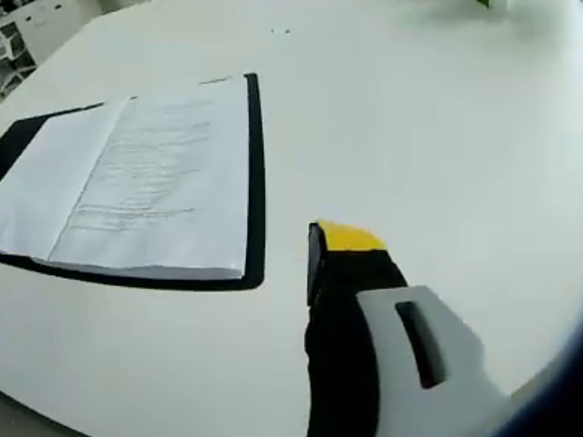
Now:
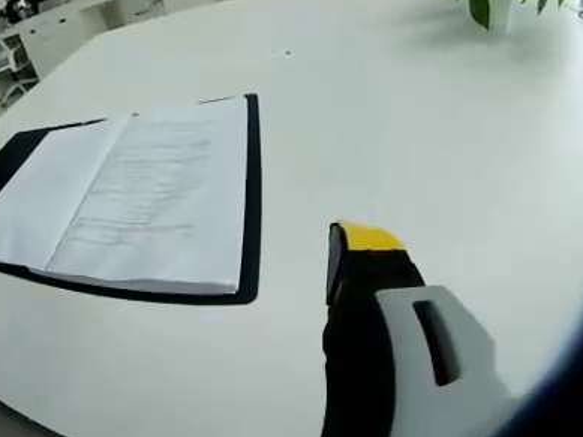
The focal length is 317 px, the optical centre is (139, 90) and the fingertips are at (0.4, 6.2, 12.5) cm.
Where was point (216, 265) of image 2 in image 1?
[221, 250]
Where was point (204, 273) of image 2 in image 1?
[209, 258]
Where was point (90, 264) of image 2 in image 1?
[94, 252]
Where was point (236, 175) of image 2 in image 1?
[238, 157]
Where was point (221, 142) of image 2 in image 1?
[222, 123]
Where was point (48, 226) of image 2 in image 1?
[50, 215]
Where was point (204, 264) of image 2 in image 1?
[209, 248]
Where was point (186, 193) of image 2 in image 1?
[189, 176]
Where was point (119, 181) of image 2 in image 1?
[120, 166]
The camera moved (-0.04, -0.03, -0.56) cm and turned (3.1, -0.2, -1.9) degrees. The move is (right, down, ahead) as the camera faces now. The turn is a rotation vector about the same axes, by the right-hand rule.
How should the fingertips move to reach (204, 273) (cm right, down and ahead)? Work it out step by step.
Match in image 1: (209, 258)
Lens distortion: too large to triangulate
Depth ≈ 21.7 cm
Right of the camera ≈ 5.1 cm
Down from the camera ≈ 14.5 cm
Offset = (right, down, depth) − fingertips = (5.1, 14.5, 21.7) − (0.4, 6.2, 12.5) = (4.7, 8.3, 9.2) cm
Would the fingertips close on that exact spot? no
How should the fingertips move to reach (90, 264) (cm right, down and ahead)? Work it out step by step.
Match in image 1: (94, 252)
Lens distortion: too large to triangulate
Depth ≈ 26.6 cm
Right of the camera ≈ -4.7 cm
Down from the camera ≈ 16.5 cm
Offset = (right, down, depth) − fingertips = (-4.7, 16.5, 26.6) − (0.4, 6.2, 12.5) = (-5.1, 10.3, 14.1) cm
Would the fingertips close on that exact spot? no
